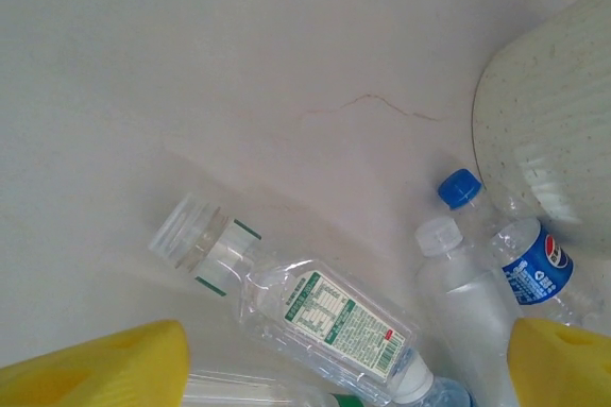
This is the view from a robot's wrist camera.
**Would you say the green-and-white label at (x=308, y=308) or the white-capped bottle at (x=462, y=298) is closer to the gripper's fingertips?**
green-and-white label

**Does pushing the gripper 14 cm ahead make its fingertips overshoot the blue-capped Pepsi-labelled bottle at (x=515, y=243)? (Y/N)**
N

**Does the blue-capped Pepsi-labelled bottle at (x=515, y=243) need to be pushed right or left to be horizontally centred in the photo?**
left

